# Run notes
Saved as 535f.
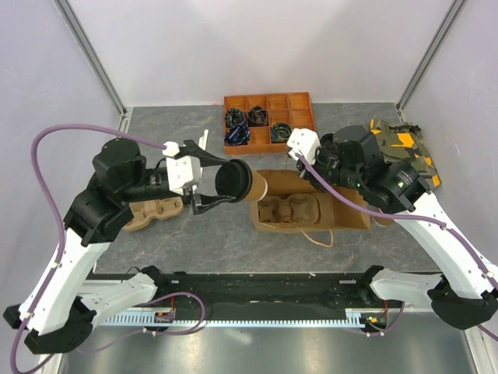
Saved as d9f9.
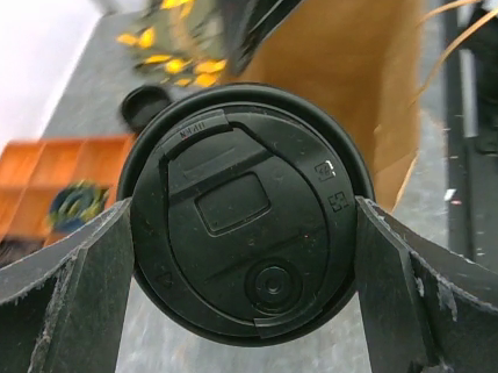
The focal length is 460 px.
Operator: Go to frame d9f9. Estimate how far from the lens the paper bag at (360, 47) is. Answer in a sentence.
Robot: Relative to the camera, the paper bag at (360, 47) sits at a depth of 448 mm.
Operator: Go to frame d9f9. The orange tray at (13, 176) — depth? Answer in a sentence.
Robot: As far as I can tell, the orange tray at (13, 176) is 784 mm from the camera.
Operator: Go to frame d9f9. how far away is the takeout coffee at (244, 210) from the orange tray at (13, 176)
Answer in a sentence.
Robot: Going straight from the orange tray at (13, 176) to the takeout coffee at (244, 210) covers 762 mm.
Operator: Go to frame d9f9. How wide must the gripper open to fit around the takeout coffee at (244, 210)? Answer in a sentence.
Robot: Edge to edge, the takeout coffee at (244, 210) spans 77 mm.
